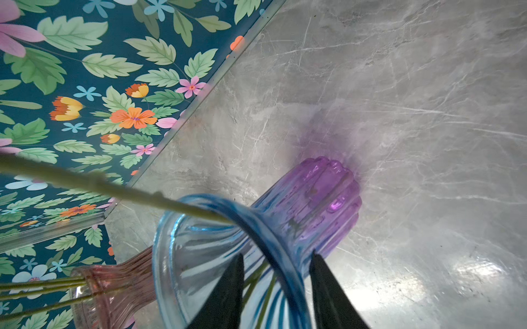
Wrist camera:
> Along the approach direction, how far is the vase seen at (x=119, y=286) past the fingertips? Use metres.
The vase seen at (x=119, y=286) is 0.071m ahead.
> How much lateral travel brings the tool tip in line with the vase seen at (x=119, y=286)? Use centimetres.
For the vase seen at (x=119, y=286): 18.5cm to the left.
